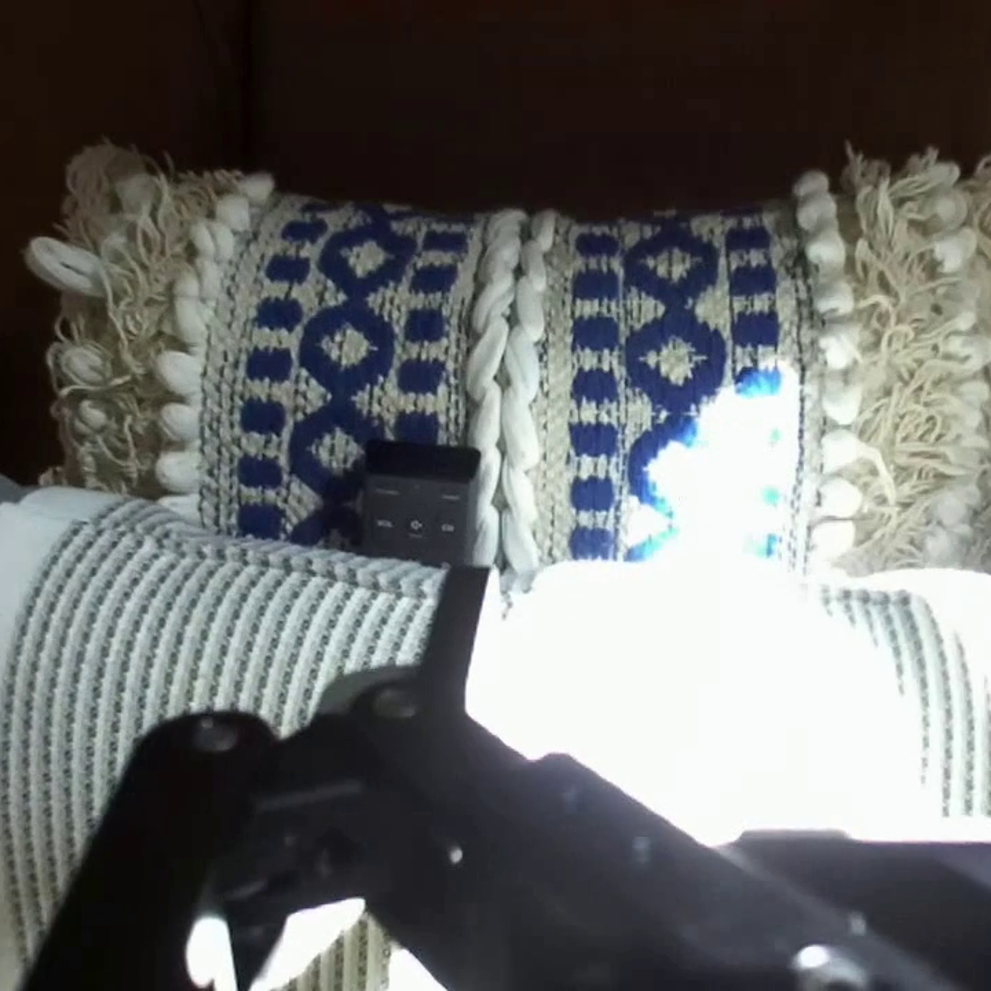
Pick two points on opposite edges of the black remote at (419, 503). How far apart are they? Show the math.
Actual size ≈ 5.0 cm
Edge pixels: (353, 503), (478, 503)
Apparent size = 478 - 353 = 125 px
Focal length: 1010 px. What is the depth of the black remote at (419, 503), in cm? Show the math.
Distance = focal length * actual size / apparent size = 1010 * 5.0 / 125 = 40.4 cm
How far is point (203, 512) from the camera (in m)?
0.43
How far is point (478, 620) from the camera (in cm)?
13.9
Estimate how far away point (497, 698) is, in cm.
30.2
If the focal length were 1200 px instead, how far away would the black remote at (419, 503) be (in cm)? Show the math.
Distance = focal length * actual size / apparent size = 1200 * 5.0 / 125 = 48.0 cm
